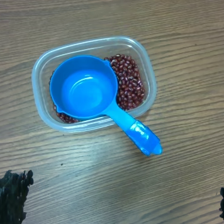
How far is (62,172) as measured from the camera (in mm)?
322

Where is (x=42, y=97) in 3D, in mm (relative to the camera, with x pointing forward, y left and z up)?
(268, 89, 18)

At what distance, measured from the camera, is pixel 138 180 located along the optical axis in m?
0.321

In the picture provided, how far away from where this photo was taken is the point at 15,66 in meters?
0.350

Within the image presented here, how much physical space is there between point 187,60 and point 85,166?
25.5cm

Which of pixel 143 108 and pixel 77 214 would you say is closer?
pixel 143 108

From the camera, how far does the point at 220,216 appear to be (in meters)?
0.314

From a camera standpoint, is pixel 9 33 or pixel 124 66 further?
pixel 9 33

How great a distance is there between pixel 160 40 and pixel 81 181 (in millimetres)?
277

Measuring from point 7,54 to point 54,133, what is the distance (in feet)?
0.509

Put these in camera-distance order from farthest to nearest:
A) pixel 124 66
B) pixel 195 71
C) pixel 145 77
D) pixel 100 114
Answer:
pixel 195 71 > pixel 124 66 > pixel 145 77 > pixel 100 114

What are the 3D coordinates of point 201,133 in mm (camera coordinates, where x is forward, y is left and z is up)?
(336, -153, -37)

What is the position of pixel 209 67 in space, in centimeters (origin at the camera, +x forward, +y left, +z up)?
(35.8, -17.9, 8.1)

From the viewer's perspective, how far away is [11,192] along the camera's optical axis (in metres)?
0.086

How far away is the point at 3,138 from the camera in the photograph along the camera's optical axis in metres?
0.329

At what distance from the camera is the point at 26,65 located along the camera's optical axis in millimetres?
351

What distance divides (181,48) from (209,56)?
0.054 m

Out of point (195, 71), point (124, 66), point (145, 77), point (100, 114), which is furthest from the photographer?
point (195, 71)

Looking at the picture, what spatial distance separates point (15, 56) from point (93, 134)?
186 mm

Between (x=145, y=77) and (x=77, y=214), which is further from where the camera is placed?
(x=77, y=214)

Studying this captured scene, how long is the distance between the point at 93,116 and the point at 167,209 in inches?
7.58

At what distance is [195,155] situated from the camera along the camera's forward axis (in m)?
0.330

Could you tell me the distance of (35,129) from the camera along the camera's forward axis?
0.332 metres
